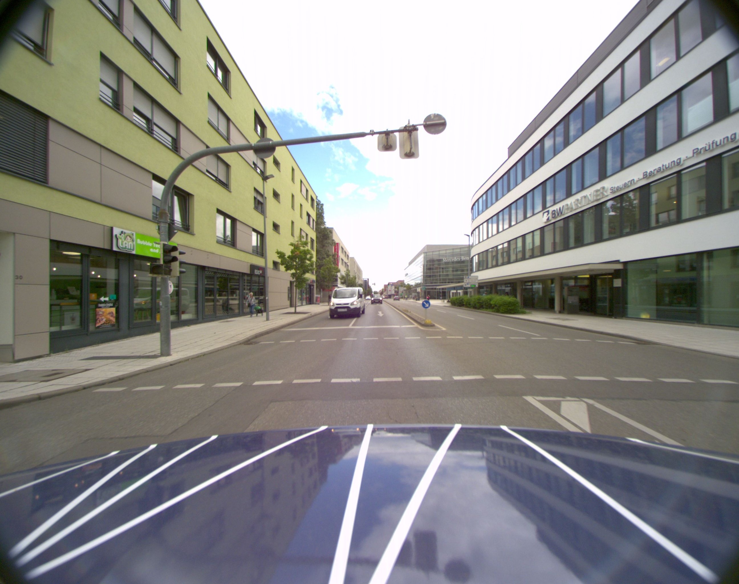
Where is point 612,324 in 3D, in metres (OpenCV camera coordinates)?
(11.68, 1.46, 12.55)

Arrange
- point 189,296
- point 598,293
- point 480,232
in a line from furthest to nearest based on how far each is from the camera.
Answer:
point 480,232
point 598,293
point 189,296

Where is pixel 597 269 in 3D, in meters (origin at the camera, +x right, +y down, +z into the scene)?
(12.61, -1.42, 14.46)

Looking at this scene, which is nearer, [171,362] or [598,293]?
[171,362]

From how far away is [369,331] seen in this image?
36.9 feet

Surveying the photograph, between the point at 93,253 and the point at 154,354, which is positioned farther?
the point at 93,253

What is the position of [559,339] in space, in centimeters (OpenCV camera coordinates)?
(658, 156, 907)

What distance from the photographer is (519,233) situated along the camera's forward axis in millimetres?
24648

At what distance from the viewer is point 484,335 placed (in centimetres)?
943

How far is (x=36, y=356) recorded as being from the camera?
22.0 feet

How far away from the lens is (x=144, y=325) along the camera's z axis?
10.1 m

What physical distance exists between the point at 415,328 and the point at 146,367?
887cm

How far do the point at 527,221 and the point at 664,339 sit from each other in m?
16.8

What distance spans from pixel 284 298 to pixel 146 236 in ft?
48.9

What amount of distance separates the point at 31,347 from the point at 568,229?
2608 centimetres

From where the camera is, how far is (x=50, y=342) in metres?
7.15

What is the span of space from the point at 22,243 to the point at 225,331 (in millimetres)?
6148

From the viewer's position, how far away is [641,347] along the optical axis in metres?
8.36

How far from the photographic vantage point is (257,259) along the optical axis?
19028 mm

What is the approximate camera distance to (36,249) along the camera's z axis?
670cm

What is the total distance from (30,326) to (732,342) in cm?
2015

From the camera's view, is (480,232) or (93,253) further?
(480,232)

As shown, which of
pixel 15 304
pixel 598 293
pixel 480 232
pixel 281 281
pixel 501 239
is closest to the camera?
pixel 15 304
